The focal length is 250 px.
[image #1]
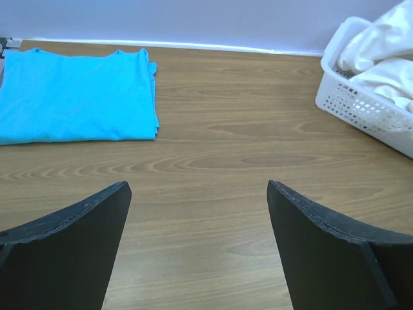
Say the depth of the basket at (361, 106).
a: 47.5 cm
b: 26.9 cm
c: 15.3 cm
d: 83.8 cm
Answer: a
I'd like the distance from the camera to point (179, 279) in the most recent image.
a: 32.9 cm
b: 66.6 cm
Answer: a
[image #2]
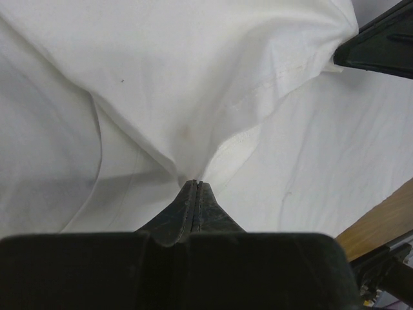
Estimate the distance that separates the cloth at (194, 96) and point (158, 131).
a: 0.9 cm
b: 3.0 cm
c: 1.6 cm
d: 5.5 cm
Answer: b
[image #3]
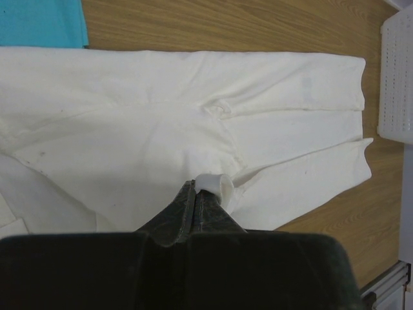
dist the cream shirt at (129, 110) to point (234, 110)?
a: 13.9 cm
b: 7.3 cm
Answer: a
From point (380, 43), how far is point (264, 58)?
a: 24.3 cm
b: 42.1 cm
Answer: b
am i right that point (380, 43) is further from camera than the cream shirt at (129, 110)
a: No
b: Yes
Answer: b
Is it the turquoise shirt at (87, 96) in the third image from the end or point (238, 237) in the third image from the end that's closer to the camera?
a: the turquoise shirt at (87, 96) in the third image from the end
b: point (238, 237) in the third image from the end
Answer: b
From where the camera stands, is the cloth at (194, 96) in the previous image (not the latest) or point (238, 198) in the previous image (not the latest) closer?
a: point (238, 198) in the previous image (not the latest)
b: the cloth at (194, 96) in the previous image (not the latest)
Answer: b
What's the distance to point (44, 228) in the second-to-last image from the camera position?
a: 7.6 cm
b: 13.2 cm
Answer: b
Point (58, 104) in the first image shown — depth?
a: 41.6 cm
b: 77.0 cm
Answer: a
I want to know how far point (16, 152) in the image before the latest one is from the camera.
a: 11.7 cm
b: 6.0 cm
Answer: a
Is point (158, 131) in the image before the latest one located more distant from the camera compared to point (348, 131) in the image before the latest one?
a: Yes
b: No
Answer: b
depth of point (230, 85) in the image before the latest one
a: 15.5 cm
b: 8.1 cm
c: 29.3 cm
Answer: a
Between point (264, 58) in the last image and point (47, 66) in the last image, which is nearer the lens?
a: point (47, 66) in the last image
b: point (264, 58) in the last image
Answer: a
